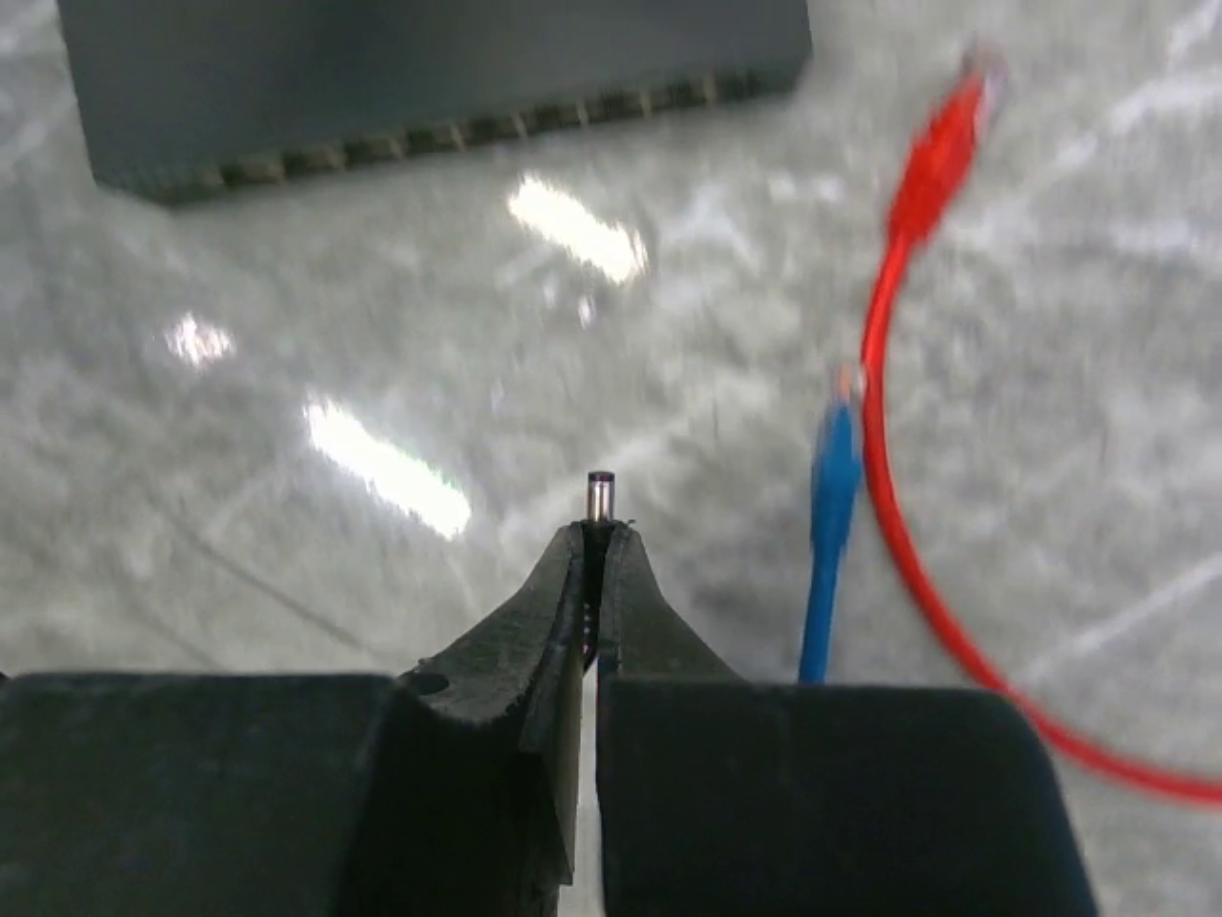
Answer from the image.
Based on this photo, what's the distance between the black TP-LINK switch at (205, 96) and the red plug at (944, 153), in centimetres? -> They're about 16.4cm apart.
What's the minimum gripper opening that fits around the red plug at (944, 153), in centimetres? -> Roughly 1.3cm.
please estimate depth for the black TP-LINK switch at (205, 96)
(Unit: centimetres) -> Maybe 16.1cm.
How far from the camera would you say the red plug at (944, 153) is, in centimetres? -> I'd estimate 16.9cm.
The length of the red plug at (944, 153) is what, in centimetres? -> Best guess, 5.4cm.
